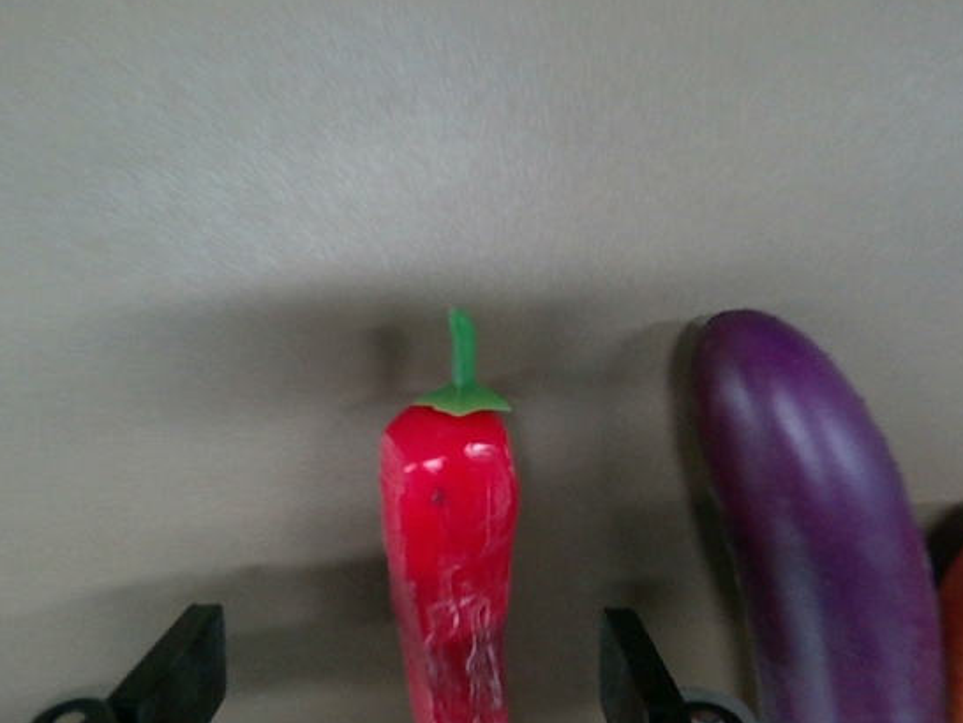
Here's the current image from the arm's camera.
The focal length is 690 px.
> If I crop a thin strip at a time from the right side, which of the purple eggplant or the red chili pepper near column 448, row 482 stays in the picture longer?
The red chili pepper
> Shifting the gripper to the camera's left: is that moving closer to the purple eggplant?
No
